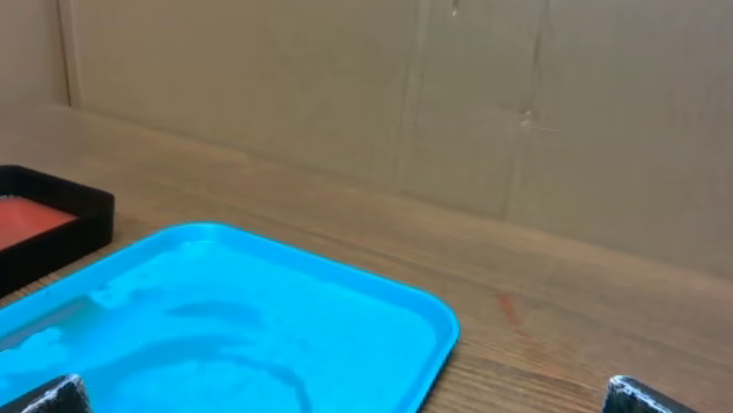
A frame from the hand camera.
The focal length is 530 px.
Report the depth value at the spot at pixel (x=664, y=307). [centimetres] Return JSON. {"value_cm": 49.4}
checking depth order, the spot at pixel (x=292, y=207) or the spot at pixel (x=635, y=48) nearer the camera? Return JSON. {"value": "spot at pixel (x=635, y=48)"}
Let me know the depth of the spot at pixel (x=28, y=189). [centimetres] Return JSON. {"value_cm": 57.4}
How far off is the spot at pixel (x=692, y=140) from whoever took this picture? [centimetres] Return JSON. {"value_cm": 53.1}
How much distance separates the camera from the spot at pixel (x=346, y=261)? [centimetres] Return JSON. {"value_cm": 52.2}
